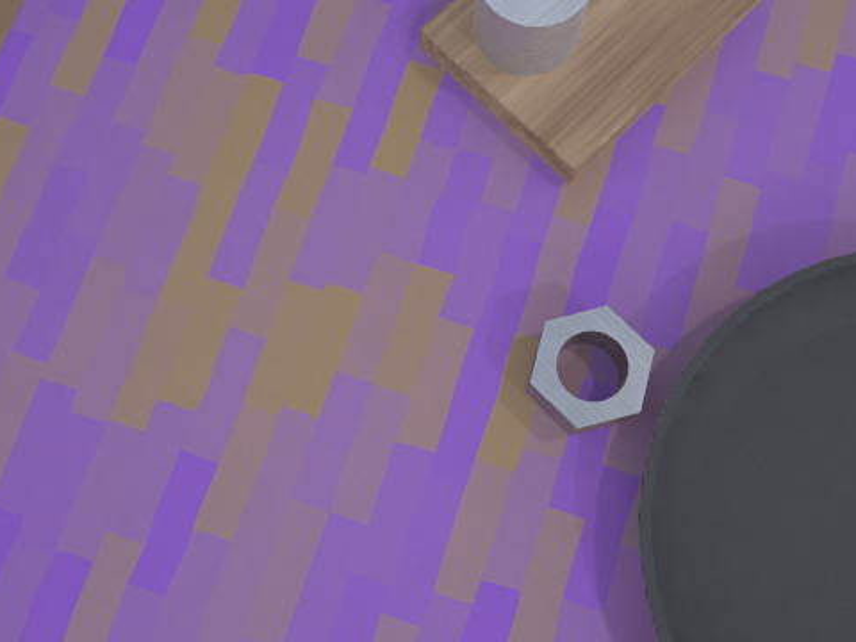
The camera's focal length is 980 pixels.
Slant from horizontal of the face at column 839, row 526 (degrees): 0°
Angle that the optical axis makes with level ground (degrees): 76°
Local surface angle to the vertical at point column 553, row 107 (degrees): 90°
